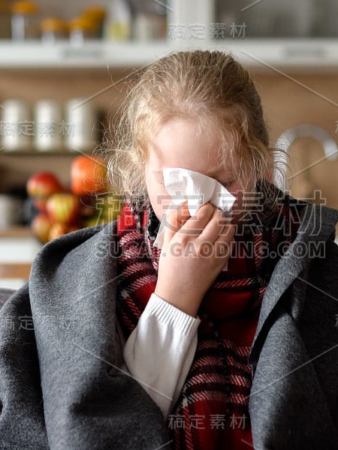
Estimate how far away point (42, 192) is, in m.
1.563
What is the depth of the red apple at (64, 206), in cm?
142.7
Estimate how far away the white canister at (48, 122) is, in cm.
314.6
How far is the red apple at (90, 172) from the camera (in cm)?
139.4
